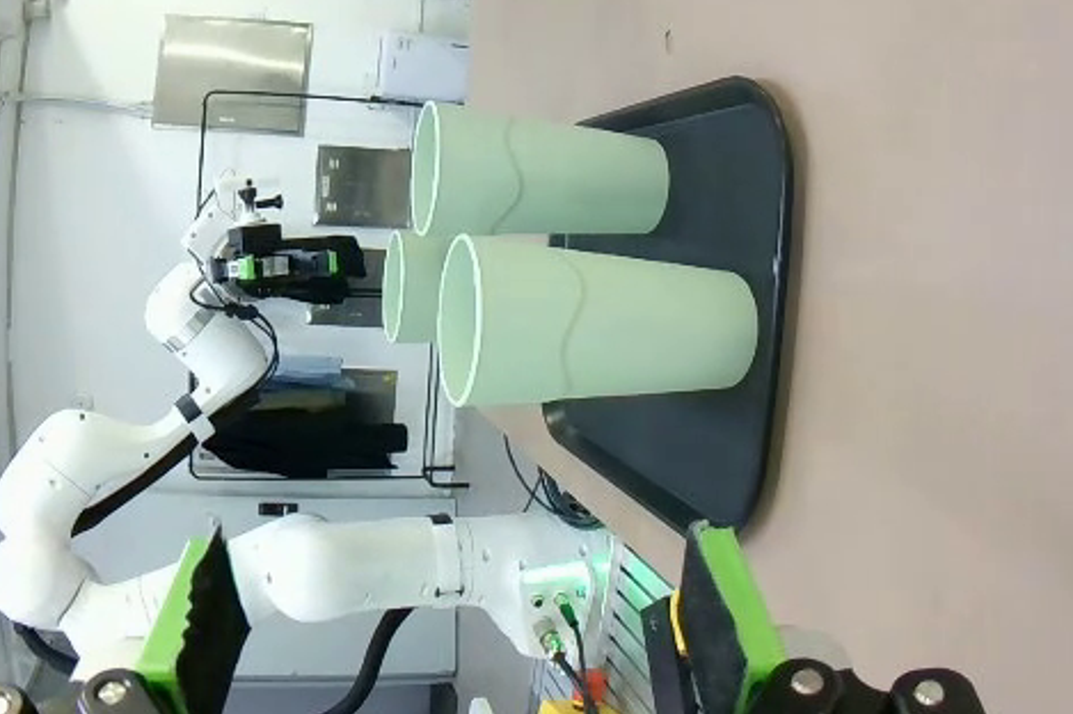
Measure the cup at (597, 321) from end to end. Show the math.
Actual span: about 17.1 cm
Endpoints: (440, 321), (756, 321)
Span in pixels = 756 - 440 = 316 px
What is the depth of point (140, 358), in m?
4.147
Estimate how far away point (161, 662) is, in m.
0.108
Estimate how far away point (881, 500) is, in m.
0.323
